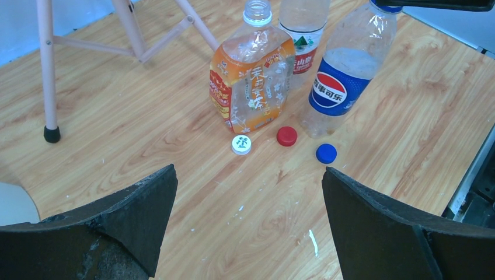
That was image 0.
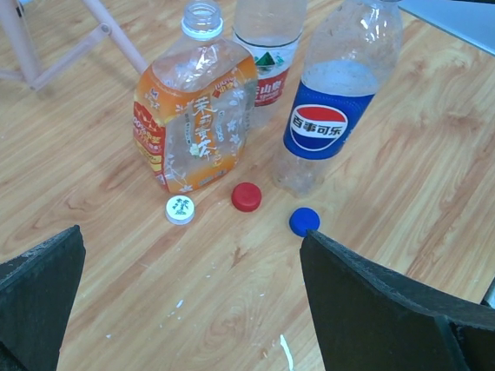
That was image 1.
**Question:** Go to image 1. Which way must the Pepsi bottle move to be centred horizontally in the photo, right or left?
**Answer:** left

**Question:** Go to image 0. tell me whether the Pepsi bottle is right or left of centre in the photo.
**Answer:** right

